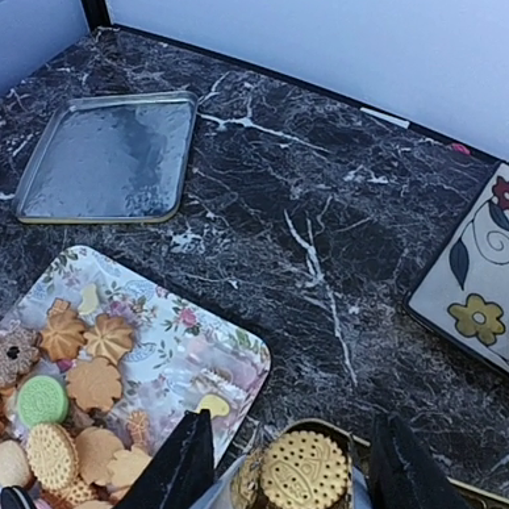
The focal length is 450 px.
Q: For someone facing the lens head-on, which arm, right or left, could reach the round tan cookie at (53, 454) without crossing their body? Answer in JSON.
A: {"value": "right"}
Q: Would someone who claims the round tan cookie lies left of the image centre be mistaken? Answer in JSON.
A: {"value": "no"}
